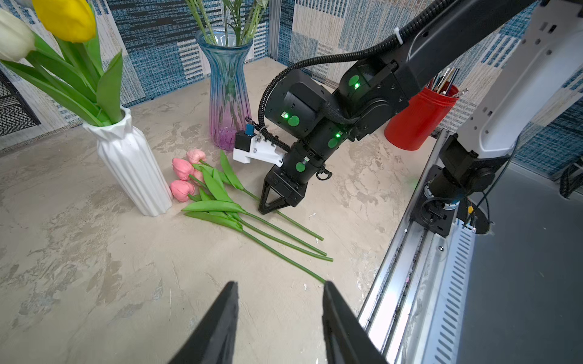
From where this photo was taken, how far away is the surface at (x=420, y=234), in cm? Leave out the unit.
41
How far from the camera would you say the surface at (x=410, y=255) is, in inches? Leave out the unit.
15
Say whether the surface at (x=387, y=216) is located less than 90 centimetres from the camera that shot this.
yep
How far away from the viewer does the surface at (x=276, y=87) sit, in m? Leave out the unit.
0.25
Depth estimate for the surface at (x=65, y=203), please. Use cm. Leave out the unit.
37
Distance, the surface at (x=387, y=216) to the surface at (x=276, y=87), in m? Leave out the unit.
0.34
